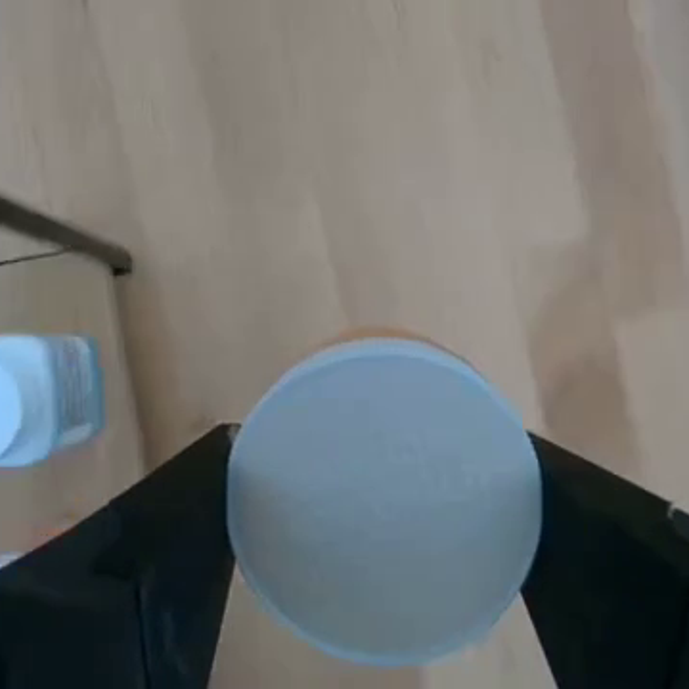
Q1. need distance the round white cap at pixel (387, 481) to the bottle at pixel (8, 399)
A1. 169 millimetres

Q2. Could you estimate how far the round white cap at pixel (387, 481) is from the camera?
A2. 86 millimetres

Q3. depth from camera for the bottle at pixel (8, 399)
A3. 212 millimetres

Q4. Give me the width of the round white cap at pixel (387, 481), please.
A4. 45 millimetres

